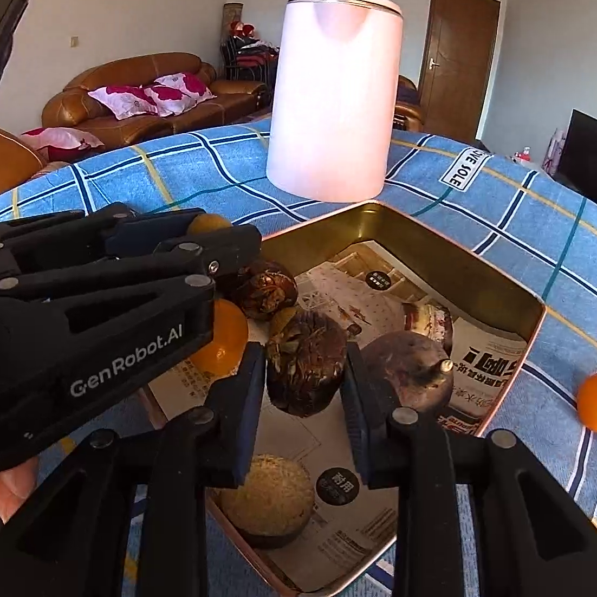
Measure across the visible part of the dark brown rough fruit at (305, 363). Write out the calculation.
Real span ≈ 2.3 cm
Opposite edges: (268, 361), (343, 366)
Span in the image = sqrt((343 - 268)^2 + (366 - 361)^2) = 75 px
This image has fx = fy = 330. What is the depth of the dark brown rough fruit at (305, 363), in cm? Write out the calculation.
Depth = focal length * real span / span in the image = 330 * 2.3 / 75 = 10.1 cm
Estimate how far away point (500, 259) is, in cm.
27.4
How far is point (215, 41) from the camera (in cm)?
347.3
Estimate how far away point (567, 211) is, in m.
0.289
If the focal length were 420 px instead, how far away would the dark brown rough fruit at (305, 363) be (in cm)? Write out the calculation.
Depth = focal length * real span / span in the image = 420 * 2.3 / 75 = 12.9 cm
